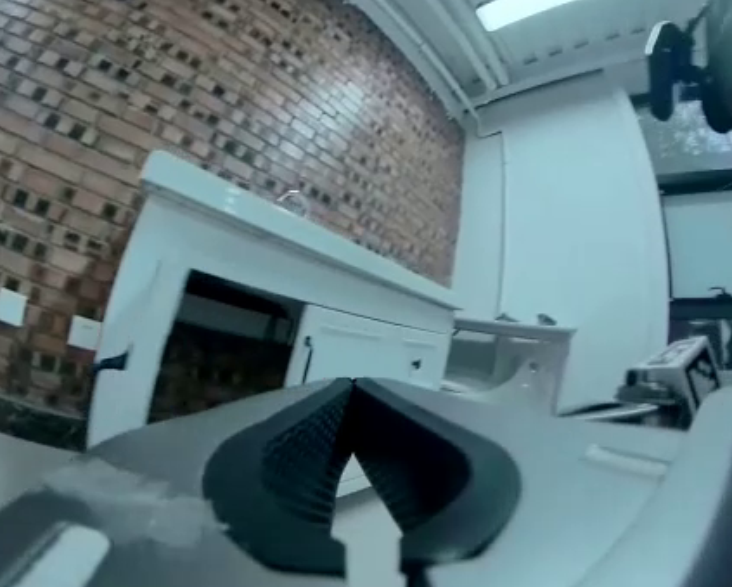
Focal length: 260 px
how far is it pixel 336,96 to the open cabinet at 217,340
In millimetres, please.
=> About 1197 millimetres.
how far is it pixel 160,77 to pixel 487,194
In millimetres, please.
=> About 2087 millimetres.
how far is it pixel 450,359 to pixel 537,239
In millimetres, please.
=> About 975 millimetres.
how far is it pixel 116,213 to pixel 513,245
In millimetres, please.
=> About 2056 millimetres.
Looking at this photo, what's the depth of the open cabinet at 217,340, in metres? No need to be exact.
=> About 0.80 metres.
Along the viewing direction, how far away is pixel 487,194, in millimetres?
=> About 1827 millimetres.
